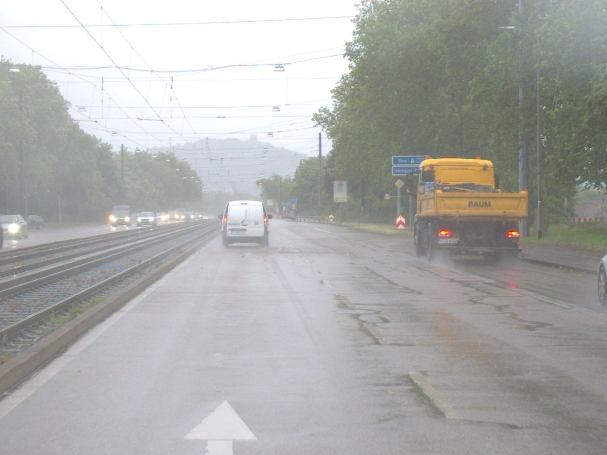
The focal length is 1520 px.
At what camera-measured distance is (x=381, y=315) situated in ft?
68.9

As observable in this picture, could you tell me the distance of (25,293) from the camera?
2783 cm

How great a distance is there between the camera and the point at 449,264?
4049 cm

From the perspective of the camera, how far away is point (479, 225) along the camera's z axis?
41.2 meters

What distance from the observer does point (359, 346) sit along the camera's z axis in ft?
53.2

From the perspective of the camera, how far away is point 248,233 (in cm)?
5602

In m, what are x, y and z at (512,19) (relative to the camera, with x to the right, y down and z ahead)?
(10.47, -10.34, 76.31)

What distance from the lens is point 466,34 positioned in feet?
252

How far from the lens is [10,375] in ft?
40.2

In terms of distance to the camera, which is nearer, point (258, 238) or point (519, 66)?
point (258, 238)

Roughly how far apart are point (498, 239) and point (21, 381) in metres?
30.3

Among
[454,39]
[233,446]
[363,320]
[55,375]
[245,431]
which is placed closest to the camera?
[233,446]

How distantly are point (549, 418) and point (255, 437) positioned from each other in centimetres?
226

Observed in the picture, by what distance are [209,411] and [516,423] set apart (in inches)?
88.4

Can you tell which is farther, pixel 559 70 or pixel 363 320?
pixel 559 70

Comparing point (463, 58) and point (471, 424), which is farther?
point (463, 58)

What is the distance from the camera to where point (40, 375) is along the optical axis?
528 inches

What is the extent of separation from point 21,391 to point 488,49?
66.2 m

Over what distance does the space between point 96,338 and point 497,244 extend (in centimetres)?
2485

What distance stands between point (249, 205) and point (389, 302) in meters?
32.5

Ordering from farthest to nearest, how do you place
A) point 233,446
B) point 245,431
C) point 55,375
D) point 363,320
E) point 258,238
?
point 258,238 → point 363,320 → point 55,375 → point 245,431 → point 233,446

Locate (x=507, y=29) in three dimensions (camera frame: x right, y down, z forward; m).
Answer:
(10.33, -9.98, 77.20)

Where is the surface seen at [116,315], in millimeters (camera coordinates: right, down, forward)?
(-2453, 1158, 19948)
